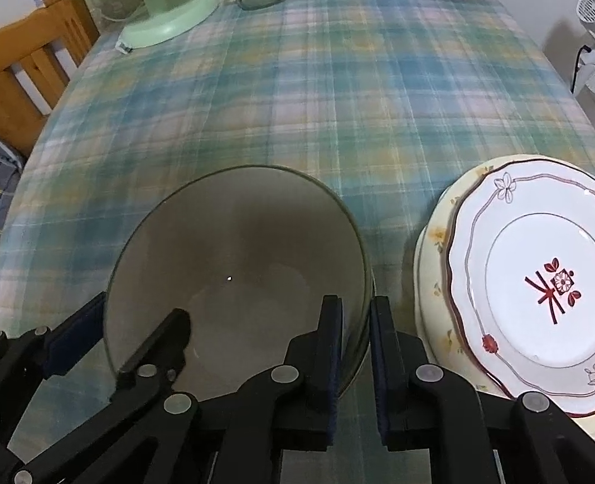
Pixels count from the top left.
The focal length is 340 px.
Checking: how far is pixel (205, 373) from my camera right now, in metres? Number only. Answer: 0.165
Checking: how far is pixel (281, 378) from my camera right now, in metres? Number only. Answer: 0.079
Checking: how far is pixel (80, 278) from my camera right now, in metres? Number only. Answer: 0.264
Checking: how far is pixel (586, 316) from my camera right now, in metres? Number only. Answer: 0.169
